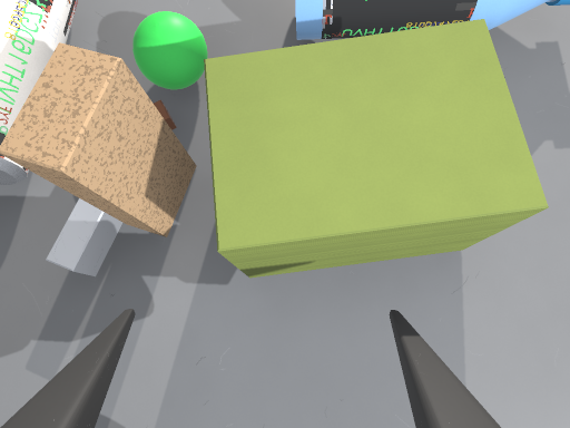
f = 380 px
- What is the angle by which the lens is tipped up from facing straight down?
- Around 17 degrees.
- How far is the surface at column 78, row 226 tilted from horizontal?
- Around 0 degrees.
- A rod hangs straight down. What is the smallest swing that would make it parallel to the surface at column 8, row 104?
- Around 28 degrees.
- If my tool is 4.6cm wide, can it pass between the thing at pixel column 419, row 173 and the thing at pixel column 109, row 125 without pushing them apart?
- No.
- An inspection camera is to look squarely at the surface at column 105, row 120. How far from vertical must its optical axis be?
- Around 90 degrees.
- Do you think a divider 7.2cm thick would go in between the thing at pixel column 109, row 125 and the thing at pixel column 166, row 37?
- No.
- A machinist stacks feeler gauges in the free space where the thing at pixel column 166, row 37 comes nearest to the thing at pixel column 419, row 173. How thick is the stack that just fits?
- Around 4.3cm.
